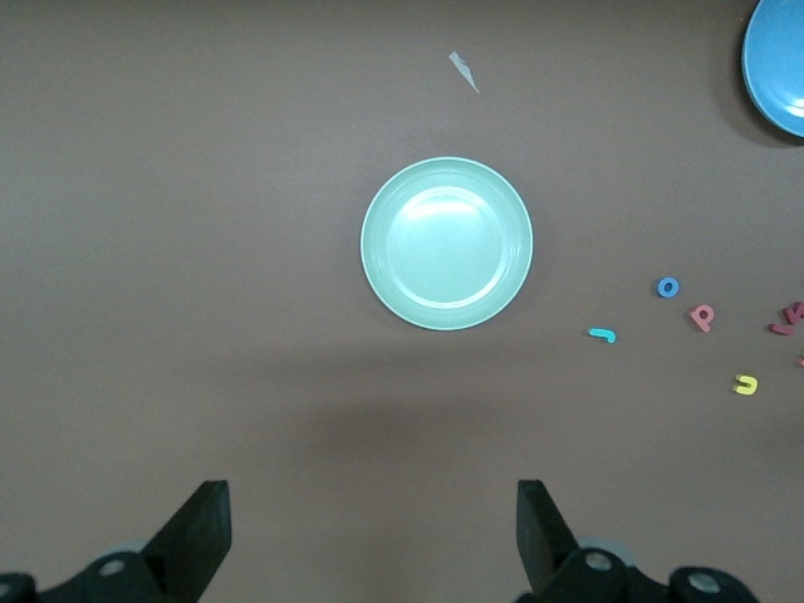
The estimated width of the green plate is 8in.
From the lens, the green plate is about 23in away.
